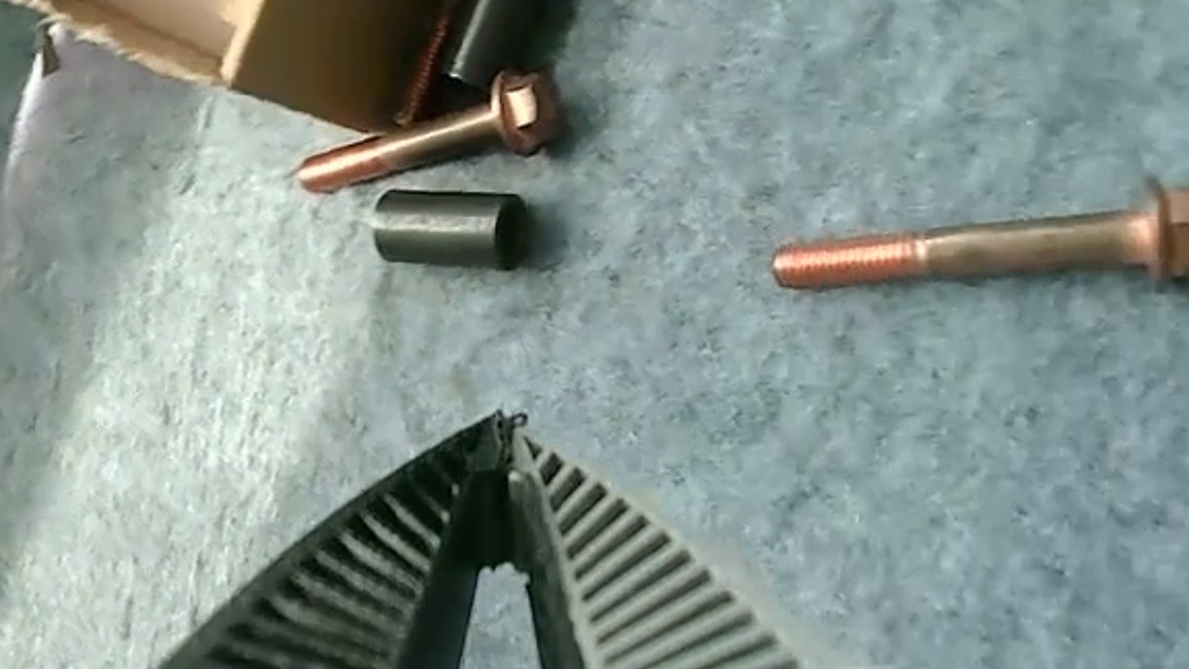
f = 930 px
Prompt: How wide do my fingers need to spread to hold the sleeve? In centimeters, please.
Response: 1.7

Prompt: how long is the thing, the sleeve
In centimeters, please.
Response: 3.8

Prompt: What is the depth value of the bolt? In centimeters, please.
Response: 22.4

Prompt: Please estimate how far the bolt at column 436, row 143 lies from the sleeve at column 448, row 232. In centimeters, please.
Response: 2.5

